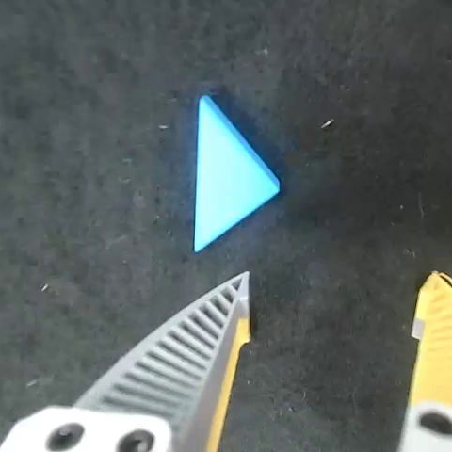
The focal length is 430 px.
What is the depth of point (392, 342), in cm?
16.0
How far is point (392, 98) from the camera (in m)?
0.119
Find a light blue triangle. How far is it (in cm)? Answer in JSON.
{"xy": [227, 179], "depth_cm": 12.7}
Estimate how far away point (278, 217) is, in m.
0.135
